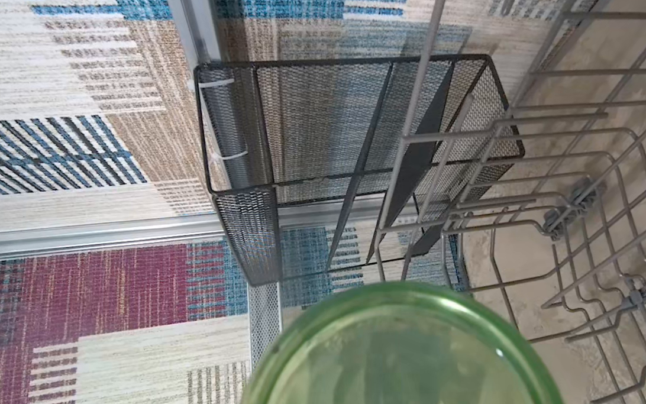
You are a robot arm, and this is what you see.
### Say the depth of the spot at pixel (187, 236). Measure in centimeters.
about 77.2 cm

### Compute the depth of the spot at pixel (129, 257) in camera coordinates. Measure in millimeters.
about 760 mm

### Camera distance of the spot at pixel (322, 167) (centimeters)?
about 65.3 cm

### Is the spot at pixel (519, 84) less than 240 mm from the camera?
no

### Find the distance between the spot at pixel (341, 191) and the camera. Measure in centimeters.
about 71.6 cm

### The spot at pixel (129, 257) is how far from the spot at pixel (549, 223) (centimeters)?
about 68.0 cm

